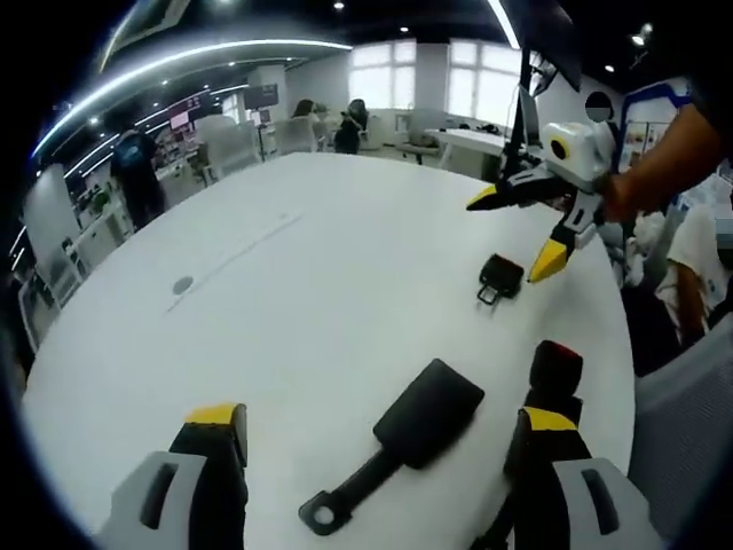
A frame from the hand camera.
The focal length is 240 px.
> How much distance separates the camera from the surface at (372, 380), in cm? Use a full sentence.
In camera coordinates, the surface at (372, 380) has a depth of 19.1cm.
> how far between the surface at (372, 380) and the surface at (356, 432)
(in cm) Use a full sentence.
The surface at (356, 432) lies at a distance from the surface at (372, 380) of about 4.6cm.
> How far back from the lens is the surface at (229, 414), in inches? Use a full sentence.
From the viewpoint of this photo, the surface at (229, 414) is 3.1in away.
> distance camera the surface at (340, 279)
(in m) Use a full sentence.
Measured from the camera, the surface at (340, 279) is 0.284m away.
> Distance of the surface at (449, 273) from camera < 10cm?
Nope.
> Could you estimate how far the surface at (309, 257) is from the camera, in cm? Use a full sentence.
Along the camera's viewing axis, the surface at (309, 257) is 31.7cm out.
